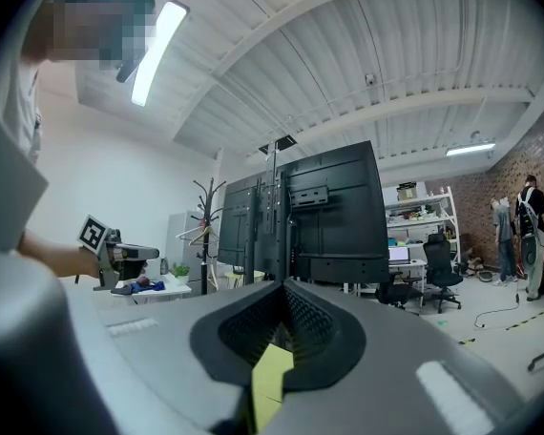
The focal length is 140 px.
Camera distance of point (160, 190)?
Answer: About 6.3 feet
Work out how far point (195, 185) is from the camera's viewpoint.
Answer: About 7.8 feet
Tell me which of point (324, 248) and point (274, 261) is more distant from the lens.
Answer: Point (274, 261)
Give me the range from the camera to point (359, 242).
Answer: About 1.8 feet
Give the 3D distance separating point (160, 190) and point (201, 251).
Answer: About 4.0 feet
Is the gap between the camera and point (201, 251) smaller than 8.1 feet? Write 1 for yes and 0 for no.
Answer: 1
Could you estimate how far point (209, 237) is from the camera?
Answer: About 4.1 feet
